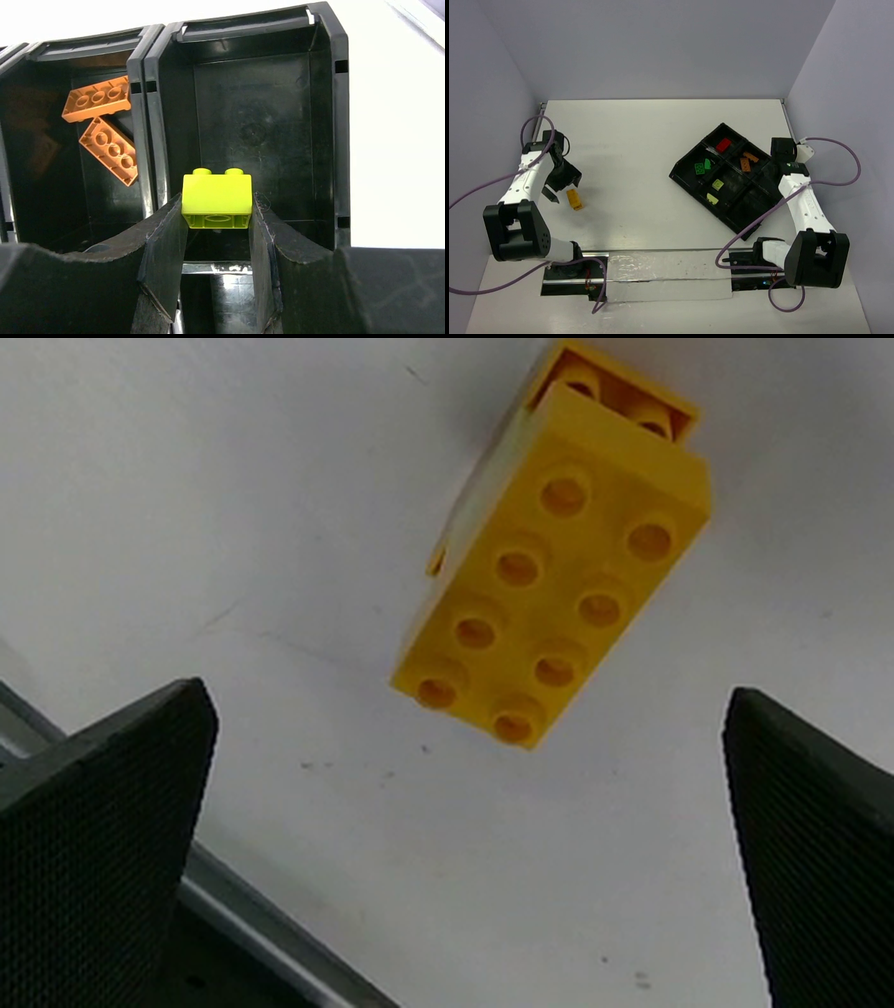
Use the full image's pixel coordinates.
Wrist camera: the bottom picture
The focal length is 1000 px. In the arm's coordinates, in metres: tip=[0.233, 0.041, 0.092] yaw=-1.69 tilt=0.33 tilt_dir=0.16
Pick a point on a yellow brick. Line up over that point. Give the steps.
Yellow brick: at (556, 578)
Where the gripper would land: (487, 594)
Offset right in the picture ≈ 0.012 m
Offset up in the picture ≈ 0.003 m
Picture right, in the arm's axes = (cos(yaw), sin(yaw)) = (cos(-1.69), sin(-1.69)) = (-0.119, -0.993)
Picture up, in the arm's axes = (-sin(yaw), cos(yaw)) = (0.993, -0.119)
Move = offset right × picture right + offset up × picture up = 0.012 × (-0.119, -0.993) + 0.003 × (0.993, -0.119) = (0.002, -0.012) m
New position = tip + move = (0.233, 0.041) + (0.002, -0.012) = (0.235, 0.029) m
Length of the move = √(0.002² + (-0.012)²) = 0.012 m
Already lined up (within 0.02 m)? 0.012 < 0.02, so yes
